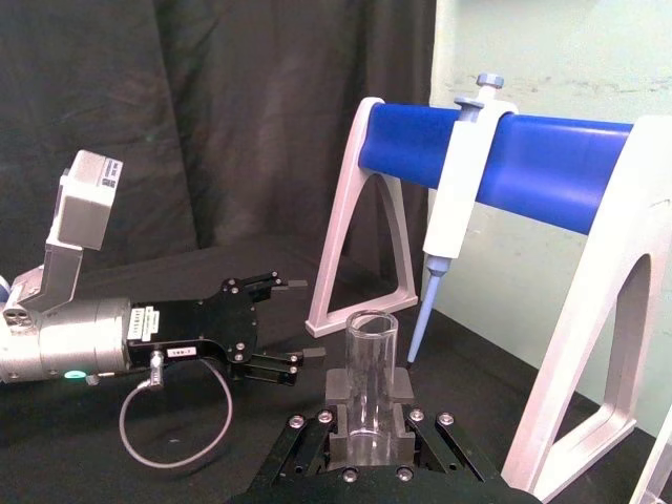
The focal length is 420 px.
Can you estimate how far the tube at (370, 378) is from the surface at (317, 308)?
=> 0.377 m.
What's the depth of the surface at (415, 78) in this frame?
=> 0.805 m.
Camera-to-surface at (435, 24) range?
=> 0.790 m.
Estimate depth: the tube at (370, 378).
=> 0.142 m.
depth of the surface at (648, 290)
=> 0.283 m.
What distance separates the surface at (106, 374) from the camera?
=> 0.315 m.
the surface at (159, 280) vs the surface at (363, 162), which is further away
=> The surface at (159, 280).
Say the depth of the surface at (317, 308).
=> 0.517 m.
